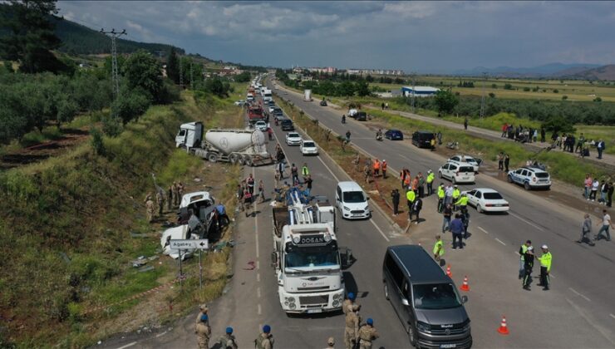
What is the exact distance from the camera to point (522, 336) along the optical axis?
480 inches

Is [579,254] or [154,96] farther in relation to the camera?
[154,96]

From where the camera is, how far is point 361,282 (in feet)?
52.0

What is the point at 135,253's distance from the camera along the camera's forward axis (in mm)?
20016

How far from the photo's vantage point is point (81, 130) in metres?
37.2

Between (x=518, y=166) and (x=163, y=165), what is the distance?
3053 cm

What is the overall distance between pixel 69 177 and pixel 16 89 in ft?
42.1

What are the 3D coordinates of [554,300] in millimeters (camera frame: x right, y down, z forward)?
(8275, 4214, 14484)

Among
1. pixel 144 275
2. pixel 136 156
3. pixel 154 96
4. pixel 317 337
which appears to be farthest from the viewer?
pixel 154 96

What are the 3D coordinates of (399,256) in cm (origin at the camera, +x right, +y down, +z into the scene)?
(291, 259, 1370)

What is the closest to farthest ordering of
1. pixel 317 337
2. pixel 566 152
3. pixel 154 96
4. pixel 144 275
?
pixel 317 337
pixel 144 275
pixel 566 152
pixel 154 96

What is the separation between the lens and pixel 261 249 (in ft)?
63.7

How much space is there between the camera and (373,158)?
40.9 meters

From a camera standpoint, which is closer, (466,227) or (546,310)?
(546,310)

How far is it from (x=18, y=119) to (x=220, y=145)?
1688cm

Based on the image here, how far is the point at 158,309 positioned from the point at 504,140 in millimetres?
42227

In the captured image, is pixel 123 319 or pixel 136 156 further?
pixel 136 156

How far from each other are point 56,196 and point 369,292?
15.2 metres

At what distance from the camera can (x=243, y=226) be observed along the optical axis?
74.8 feet

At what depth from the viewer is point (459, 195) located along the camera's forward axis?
23.3 m

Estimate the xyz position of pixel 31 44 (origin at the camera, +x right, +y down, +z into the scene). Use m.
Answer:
(-40.77, -19.19, 63.84)

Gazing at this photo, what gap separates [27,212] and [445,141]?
4441 centimetres

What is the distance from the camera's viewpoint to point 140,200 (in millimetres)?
27203
